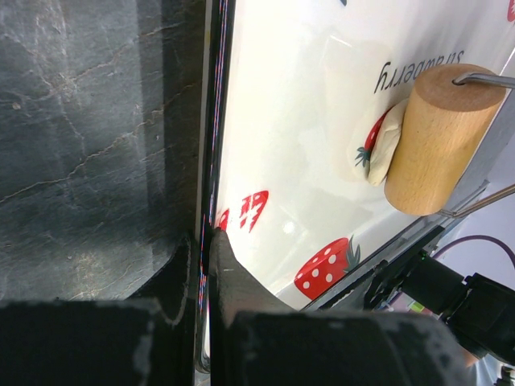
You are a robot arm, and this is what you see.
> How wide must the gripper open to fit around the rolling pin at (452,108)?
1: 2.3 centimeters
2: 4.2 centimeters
2
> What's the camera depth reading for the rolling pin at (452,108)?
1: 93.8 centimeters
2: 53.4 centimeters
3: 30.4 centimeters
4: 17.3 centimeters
4
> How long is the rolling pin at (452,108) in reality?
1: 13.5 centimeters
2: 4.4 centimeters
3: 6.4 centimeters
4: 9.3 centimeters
4
